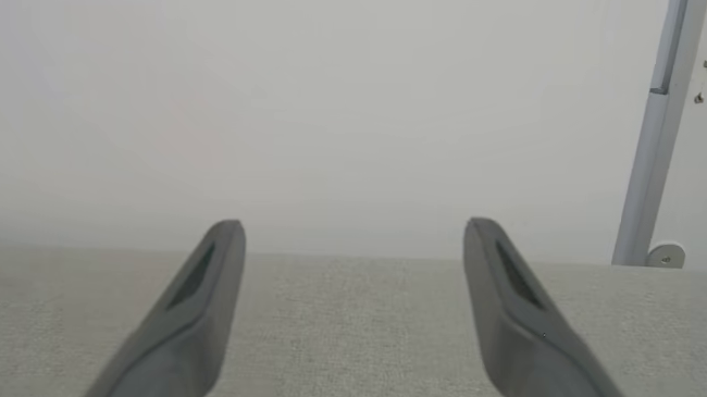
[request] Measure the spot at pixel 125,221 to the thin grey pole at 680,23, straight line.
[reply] Approximately 636 millimetres
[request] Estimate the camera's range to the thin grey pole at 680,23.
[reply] Approximately 537 millimetres
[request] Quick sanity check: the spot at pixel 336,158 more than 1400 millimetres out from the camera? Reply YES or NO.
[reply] NO
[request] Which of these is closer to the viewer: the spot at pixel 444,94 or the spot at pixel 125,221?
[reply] The spot at pixel 444,94
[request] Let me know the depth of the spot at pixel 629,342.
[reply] Approximately 363 millimetres
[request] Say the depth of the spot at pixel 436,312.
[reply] Approximately 385 millimetres
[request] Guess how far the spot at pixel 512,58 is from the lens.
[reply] Approximately 527 millimetres
